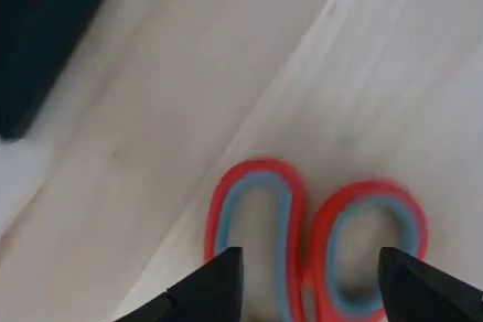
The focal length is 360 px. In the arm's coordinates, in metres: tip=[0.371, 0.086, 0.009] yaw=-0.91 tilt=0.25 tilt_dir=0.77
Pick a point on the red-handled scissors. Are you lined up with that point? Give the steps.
Red-handled scissors: pixel (315, 265)
Spot straight below the gripper: (299, 253)
Gap right in the picture ~ 0.006 m
Gap up in the picture ~ -0.004 m
Picture right, in the arm's axes = (cos(yaw), sin(yaw)) = (cos(-0.91), sin(-0.91)) = (0.614, -0.790)
Picture up, in the arm's axes = (-sin(yaw), cos(yaw)) = (0.790, 0.614)
Move = gap right * picture right + gap up * picture up = 0.006 * (0.614, -0.790) + (-0.004) * (0.790, 0.614) = (0.001, -0.007) m
Goal = tip + move = (0.371, 0.086) + (0.001, -0.007) = (0.372, 0.079) m
Distance to move = sqrt(0.001**2 + (-0.007)**2) = 0.007 m
Lined up (within 0.02 m)? 0.007 < 0.02, so yes
